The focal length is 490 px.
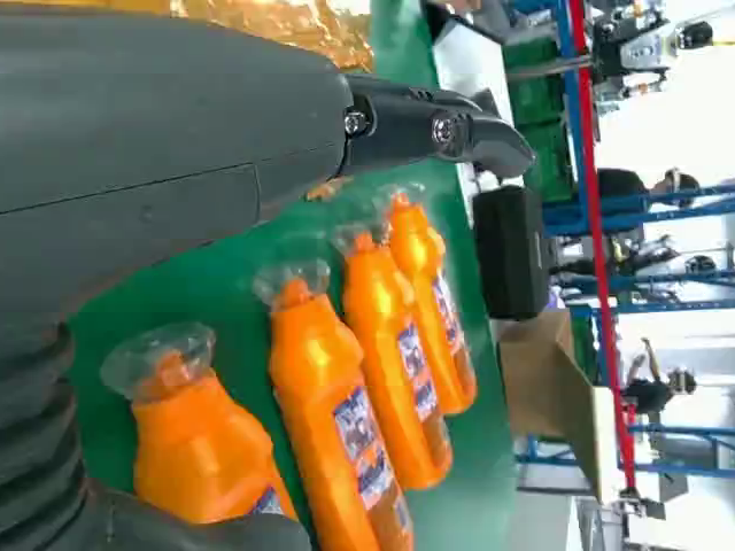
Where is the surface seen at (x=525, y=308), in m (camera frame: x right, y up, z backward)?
(0.292, -0.060, -0.888)

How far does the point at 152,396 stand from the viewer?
300mm

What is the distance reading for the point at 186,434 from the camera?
0.998 feet

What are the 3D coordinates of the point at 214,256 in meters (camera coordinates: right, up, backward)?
(-0.119, 0.015, -0.396)

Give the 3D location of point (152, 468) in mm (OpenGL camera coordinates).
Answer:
(-129, -116, -304)

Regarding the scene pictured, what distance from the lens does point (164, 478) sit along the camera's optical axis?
30.2cm

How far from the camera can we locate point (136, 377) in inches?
11.75

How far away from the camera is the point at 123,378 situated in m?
0.298

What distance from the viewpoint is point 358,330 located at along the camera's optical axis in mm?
501

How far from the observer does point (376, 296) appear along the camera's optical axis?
494mm

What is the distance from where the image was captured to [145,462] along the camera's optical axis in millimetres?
307

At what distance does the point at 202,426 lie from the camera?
310 mm
